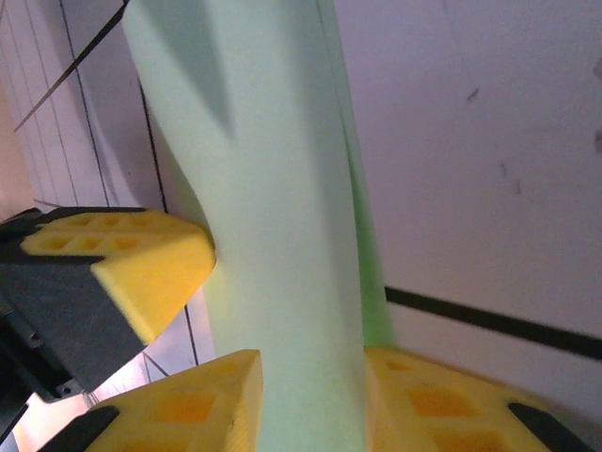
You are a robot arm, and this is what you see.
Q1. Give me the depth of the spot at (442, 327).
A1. I'd say 78mm.

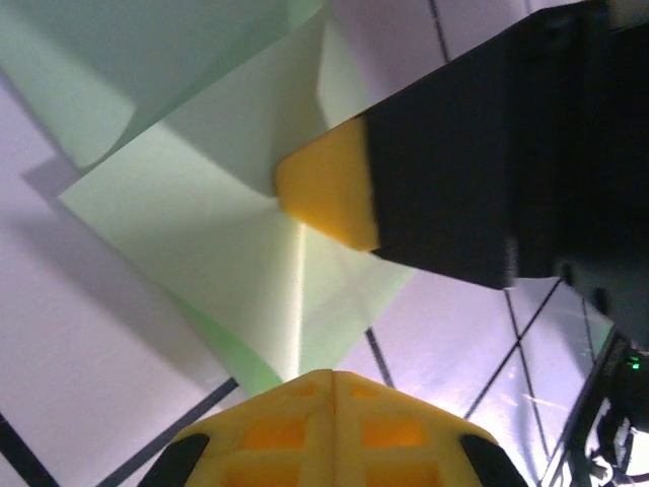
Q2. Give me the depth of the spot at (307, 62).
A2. I'd say 134mm.

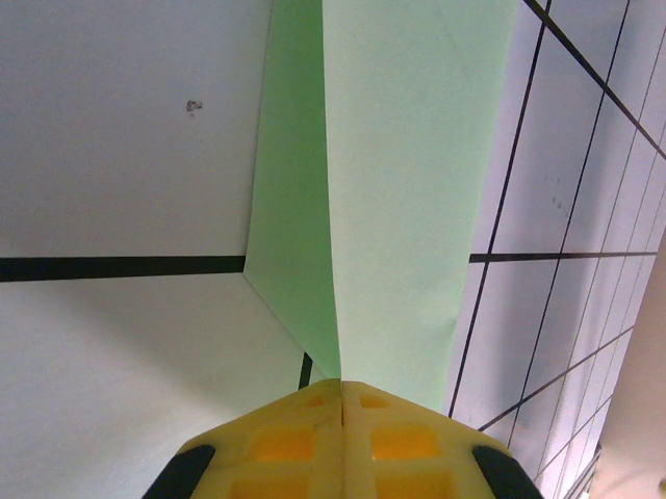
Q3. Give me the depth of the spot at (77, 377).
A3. I'd say 75mm.

